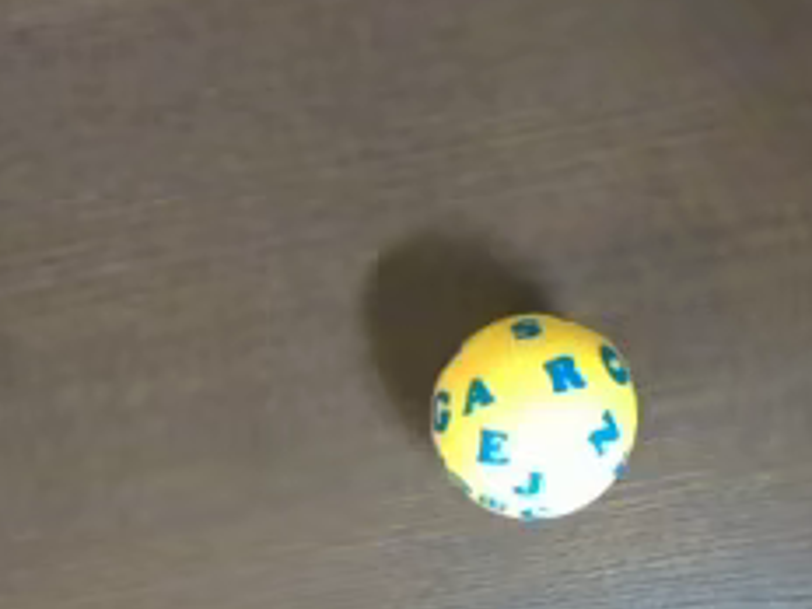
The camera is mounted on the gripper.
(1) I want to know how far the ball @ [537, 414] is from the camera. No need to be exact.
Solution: 34 cm
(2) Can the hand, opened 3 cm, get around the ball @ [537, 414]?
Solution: no
